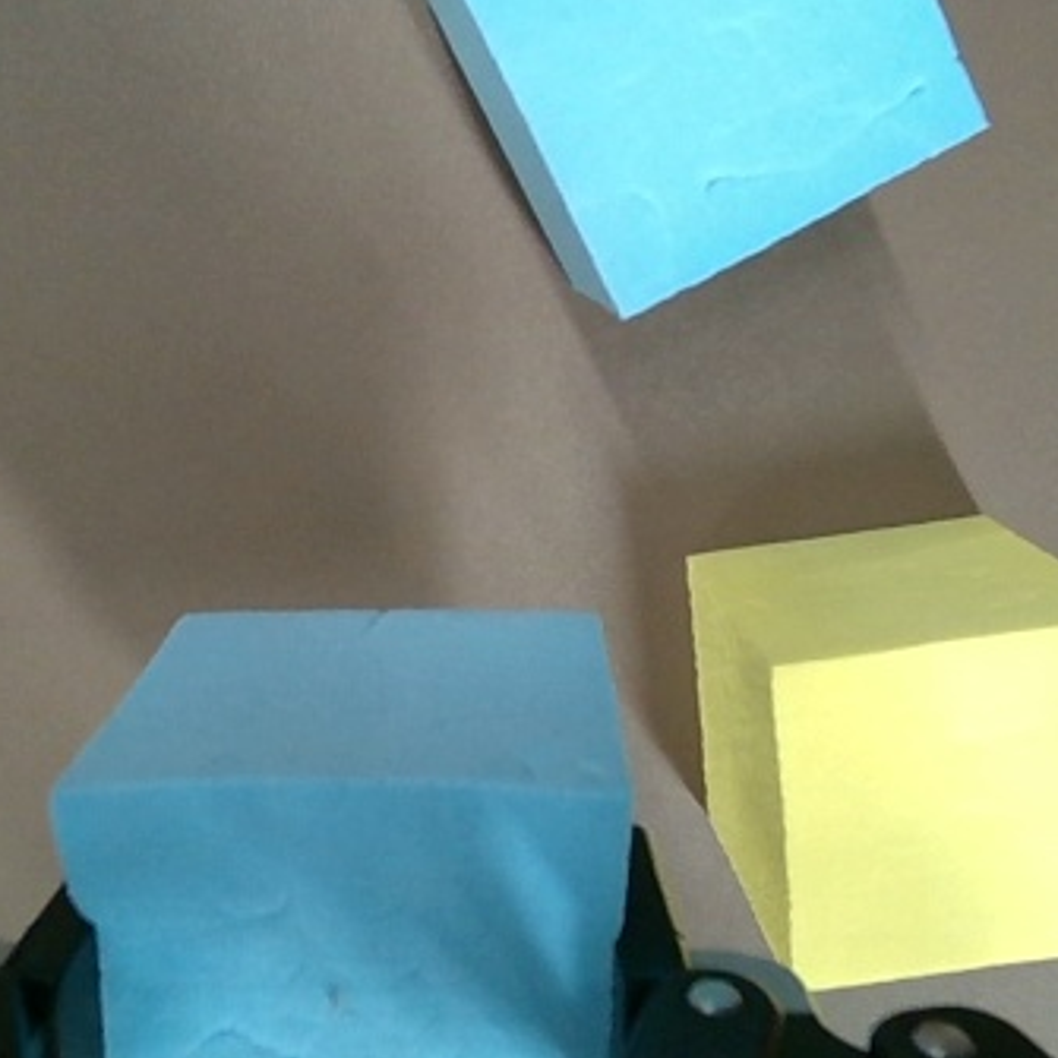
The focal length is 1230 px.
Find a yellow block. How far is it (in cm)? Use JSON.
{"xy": [926, 702], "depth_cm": 19.3}
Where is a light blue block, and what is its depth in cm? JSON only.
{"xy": [696, 26], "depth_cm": 17.1}
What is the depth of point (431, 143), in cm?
23.0
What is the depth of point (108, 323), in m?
0.235
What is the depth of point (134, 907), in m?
0.129
